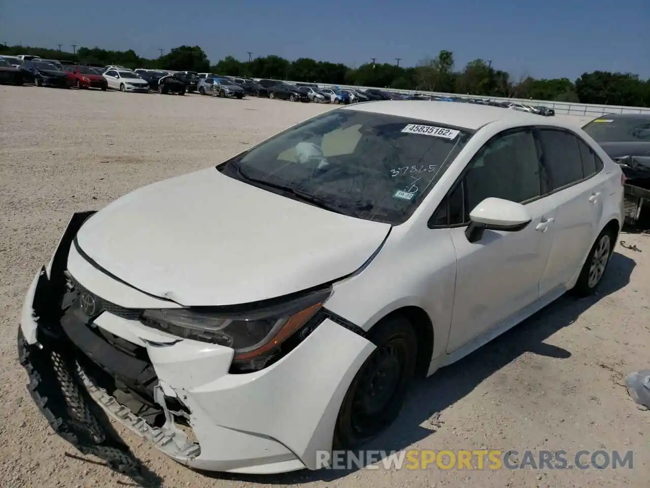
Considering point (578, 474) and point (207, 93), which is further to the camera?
point (207, 93)

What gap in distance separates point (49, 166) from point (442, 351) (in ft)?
24.1

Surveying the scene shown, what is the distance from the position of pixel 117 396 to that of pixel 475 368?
2.26 metres

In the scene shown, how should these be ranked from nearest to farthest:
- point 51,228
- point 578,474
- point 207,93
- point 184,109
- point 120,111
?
point 578,474, point 51,228, point 120,111, point 184,109, point 207,93

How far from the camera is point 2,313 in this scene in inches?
142

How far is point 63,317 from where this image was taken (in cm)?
260

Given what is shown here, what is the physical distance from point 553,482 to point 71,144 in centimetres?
1022

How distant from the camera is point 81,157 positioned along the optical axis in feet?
29.9

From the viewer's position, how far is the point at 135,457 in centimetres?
247

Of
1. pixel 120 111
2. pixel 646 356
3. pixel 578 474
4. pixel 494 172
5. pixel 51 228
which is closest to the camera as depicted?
pixel 578 474

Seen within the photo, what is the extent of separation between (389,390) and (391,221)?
87 centimetres

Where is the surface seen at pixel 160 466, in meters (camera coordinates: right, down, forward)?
(-0.76, 1.02, 2.45)

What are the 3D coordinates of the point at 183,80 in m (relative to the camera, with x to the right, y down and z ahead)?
(-10.02, -11.56, 37.41)

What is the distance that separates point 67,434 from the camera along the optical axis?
221cm

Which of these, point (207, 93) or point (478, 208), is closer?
point (478, 208)

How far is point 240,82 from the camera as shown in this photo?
46.2 meters

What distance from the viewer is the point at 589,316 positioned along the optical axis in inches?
178

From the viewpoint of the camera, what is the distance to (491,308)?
327cm

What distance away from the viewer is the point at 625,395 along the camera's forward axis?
3.45m

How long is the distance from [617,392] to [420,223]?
1.92 meters

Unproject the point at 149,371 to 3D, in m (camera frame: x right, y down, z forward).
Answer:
(-0.73, 0.53, 2.22)

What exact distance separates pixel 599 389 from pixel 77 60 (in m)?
88.2

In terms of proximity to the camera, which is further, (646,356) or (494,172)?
(646,356)
